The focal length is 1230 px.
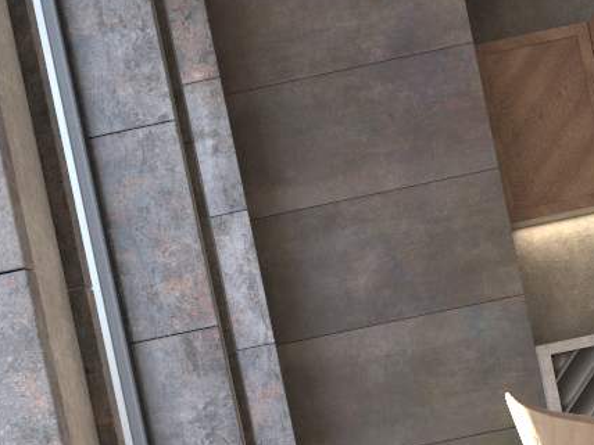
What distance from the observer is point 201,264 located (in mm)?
3554

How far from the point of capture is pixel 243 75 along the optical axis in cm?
592

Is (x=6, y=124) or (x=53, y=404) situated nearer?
(x=53, y=404)

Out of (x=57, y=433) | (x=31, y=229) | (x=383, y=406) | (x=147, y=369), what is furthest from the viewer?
(x=383, y=406)

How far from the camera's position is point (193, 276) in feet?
11.6

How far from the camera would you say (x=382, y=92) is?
5.86m

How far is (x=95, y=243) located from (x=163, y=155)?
32 cm

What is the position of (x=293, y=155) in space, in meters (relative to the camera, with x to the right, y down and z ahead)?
(-0.01, -0.30, 5.86)

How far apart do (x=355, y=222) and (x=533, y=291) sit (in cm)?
106

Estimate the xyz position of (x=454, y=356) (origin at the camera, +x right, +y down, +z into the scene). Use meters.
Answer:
(0.74, 0.63, 5.69)

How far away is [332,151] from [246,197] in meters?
0.46

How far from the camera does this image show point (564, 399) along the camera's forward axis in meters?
5.55

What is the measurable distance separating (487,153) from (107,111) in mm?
2599

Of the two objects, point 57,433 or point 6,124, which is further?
point 6,124

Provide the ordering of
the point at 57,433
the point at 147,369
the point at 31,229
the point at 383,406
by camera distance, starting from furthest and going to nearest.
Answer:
the point at 383,406 > the point at 147,369 > the point at 31,229 > the point at 57,433

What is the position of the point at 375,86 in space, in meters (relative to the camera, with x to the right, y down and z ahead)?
(0.37, -0.62, 5.87)

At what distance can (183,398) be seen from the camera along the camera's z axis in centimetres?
351

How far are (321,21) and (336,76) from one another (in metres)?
0.27

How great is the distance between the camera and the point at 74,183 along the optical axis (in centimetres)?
349

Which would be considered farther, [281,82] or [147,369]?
[281,82]

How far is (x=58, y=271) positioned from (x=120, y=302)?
1.60 metres

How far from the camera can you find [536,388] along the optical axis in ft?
18.5

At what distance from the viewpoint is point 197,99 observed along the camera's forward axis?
5.57m
